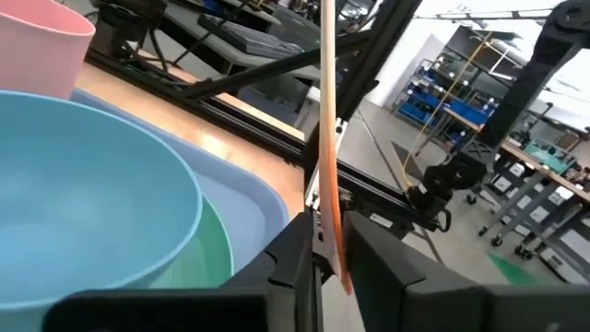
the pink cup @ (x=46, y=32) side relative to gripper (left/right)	left
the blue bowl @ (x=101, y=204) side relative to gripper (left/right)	left
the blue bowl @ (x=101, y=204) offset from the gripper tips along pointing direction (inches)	3.4
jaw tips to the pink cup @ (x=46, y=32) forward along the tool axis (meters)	0.142
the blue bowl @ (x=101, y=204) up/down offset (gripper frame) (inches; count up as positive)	-1.5
